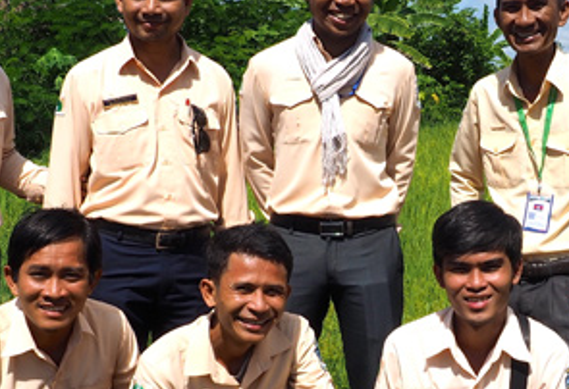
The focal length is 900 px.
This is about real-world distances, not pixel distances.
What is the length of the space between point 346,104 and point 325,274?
1.98ft

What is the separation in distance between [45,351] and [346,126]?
126cm

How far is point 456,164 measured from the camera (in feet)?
10.7

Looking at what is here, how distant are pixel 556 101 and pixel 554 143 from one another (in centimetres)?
14

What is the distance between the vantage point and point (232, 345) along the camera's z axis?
267 centimetres

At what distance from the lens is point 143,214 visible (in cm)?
314

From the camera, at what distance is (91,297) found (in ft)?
10.2

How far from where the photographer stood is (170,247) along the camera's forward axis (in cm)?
315

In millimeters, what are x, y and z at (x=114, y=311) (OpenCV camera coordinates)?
(-538, 371, 2863)

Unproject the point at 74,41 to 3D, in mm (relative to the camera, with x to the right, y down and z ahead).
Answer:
(-2210, -1607, 9682)

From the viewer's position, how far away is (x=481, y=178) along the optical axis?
10.7 feet

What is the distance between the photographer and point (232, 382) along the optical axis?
8.80ft

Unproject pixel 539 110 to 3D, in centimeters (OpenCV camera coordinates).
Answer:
(83, -27, 294)

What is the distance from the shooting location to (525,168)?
295 cm

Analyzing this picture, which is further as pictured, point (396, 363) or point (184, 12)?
point (184, 12)

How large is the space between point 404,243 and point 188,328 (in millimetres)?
3888

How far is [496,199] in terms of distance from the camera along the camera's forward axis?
9.93 feet

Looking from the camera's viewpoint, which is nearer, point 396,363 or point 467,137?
point 396,363

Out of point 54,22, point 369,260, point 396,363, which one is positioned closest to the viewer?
point 396,363

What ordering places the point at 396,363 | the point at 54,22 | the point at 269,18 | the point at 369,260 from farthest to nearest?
the point at 269,18
the point at 54,22
the point at 369,260
the point at 396,363

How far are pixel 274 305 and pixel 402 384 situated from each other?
0.44 metres

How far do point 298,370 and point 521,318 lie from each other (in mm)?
710
